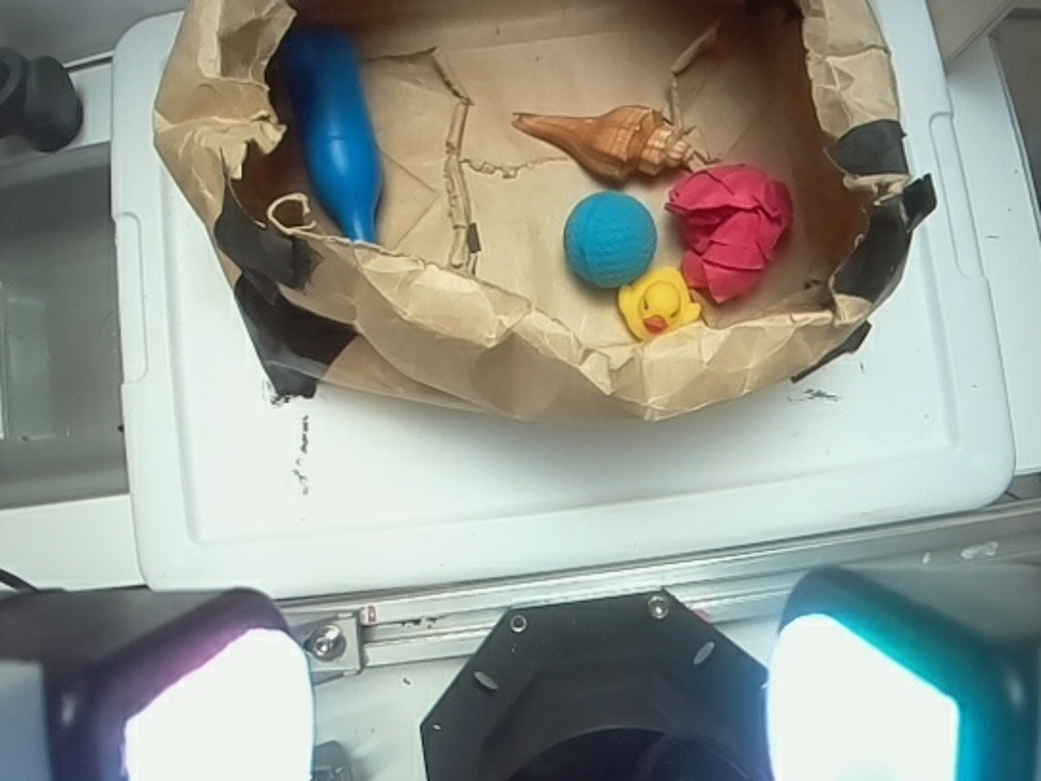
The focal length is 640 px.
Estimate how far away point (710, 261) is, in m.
0.268
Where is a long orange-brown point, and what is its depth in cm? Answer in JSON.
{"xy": [616, 139], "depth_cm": 28.3}
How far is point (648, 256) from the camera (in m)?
0.277
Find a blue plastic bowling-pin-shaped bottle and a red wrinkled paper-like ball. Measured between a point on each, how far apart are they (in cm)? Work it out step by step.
Blue plastic bowling-pin-shaped bottle: at (336, 127), depth ≈ 28.3 cm
Red wrinkled paper-like ball: at (729, 223), depth ≈ 26.4 cm
Offset across the image ≈ 17.9 cm
Depth offset = 28.3 - 26.4 = 1.9 cm
Total distance = √(offset across the image² + depth offset²) = √(17.9² + 1.9²) = 18.0 cm
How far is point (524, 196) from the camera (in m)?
0.301
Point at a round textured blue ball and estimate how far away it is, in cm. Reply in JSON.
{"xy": [612, 238], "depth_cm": 27.1}
